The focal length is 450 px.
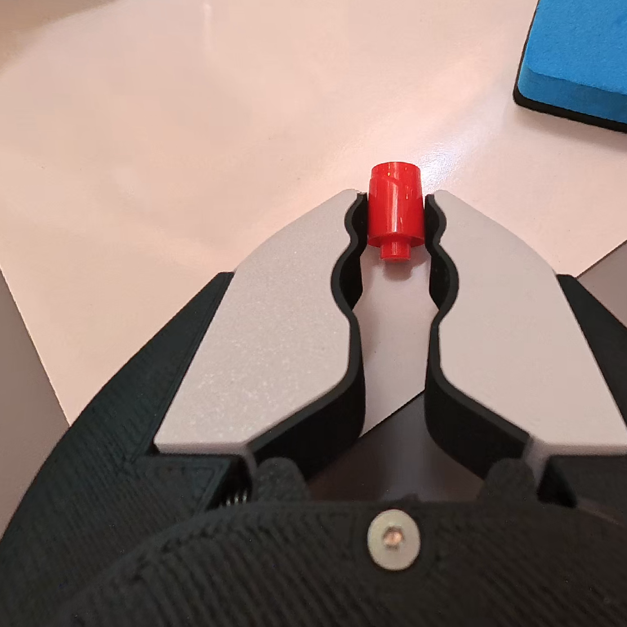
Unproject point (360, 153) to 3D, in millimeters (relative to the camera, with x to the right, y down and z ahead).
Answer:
(17, -56, 147)

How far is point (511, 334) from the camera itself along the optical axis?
0.078 meters

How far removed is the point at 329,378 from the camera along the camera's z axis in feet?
0.252

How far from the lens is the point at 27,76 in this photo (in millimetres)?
179

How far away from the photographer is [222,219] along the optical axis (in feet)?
0.516

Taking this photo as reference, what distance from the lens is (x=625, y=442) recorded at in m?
0.062

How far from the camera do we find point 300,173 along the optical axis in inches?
5.98

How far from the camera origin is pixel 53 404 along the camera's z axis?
16.7 cm

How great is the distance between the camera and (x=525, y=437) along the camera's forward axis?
6.5 cm

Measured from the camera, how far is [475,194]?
13.7 centimetres
